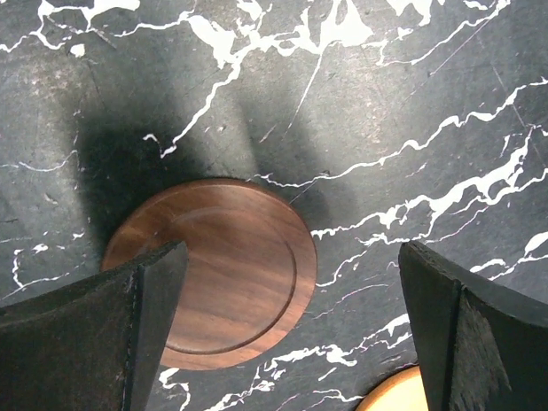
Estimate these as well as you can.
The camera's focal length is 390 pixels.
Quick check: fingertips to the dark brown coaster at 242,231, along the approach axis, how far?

11 millimetres

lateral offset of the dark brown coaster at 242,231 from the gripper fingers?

20 millimetres left

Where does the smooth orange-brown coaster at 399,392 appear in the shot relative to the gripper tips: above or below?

below

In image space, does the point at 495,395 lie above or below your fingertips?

below

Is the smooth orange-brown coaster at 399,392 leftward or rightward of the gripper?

right

